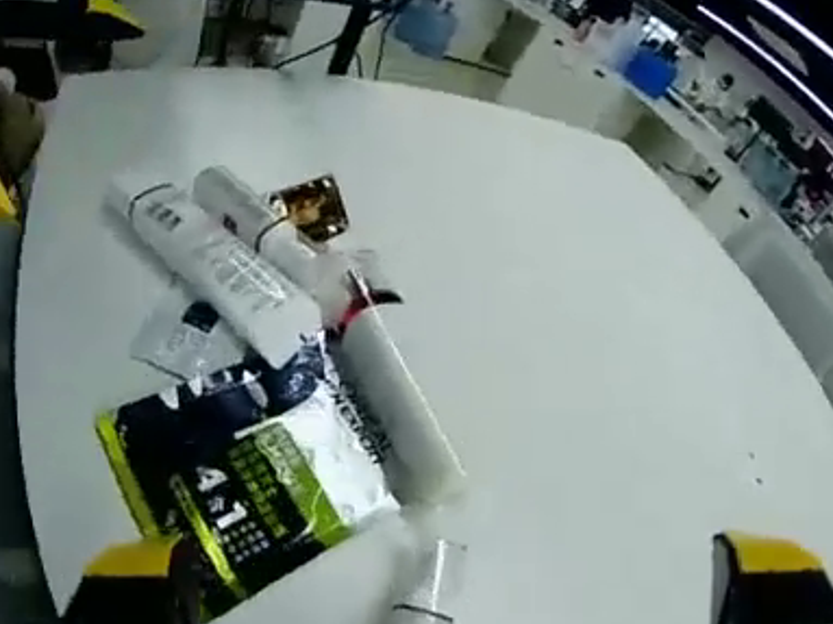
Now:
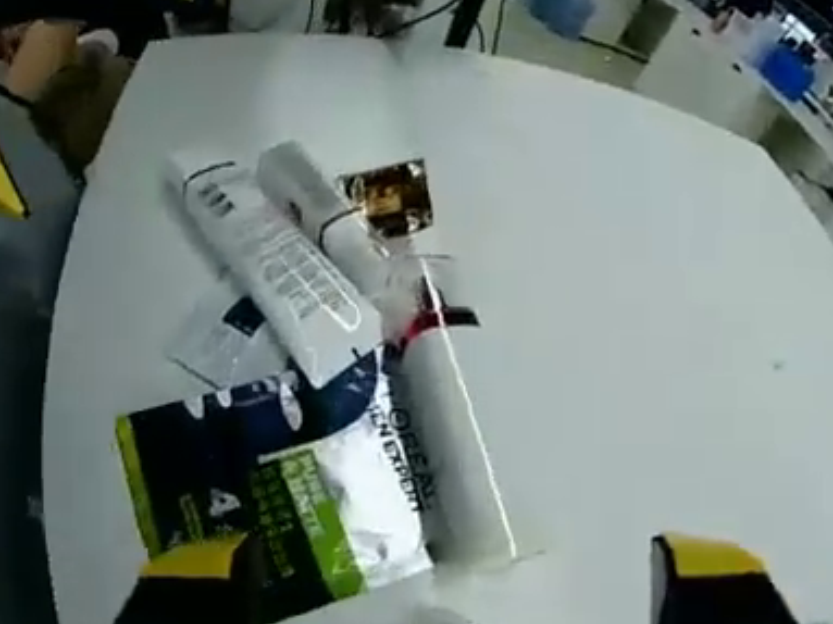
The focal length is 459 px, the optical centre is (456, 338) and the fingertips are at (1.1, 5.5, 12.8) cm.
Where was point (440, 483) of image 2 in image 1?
[393, 438]
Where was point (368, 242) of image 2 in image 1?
[299, 246]
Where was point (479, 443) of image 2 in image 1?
[422, 401]
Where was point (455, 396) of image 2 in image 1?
[394, 366]
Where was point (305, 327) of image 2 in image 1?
[258, 319]
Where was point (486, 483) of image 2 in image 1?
[433, 433]
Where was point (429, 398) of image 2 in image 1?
[371, 370]
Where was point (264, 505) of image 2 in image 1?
[247, 475]
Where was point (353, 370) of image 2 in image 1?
[303, 353]
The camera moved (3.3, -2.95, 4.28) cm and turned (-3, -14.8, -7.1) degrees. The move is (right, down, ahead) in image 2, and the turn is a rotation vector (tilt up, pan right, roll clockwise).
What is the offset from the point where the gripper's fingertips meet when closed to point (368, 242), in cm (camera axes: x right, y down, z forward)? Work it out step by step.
Same point in image 1: (299, 246)
Lens distortion: too large to triangulate
Depth: about 25.7 cm
Right of the camera: about -5.1 cm
Down from the camera: about -5.5 cm
From the fingertips = (right, down, depth) - fingertips = (-5.1, -5.5, 25.7) - (1.1, 5.5, 12.8) = (-6.2, -11.0, 12.9) cm
Would closing now pinch that exact spot? no
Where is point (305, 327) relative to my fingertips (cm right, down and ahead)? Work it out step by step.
Same point in image 1: (258, 319)
Lens distortion: too large to triangulate
Depth: about 22.6 cm
Right of the camera: about -7.7 cm
Down from the camera: about -0.6 cm
From the fingertips = (right, down, depth) - fingertips = (-7.7, -0.6, 22.6) - (1.1, 5.5, 12.8) = (-8.8, -6.1, 9.8) cm
Would closing now pinch that exact spot? no
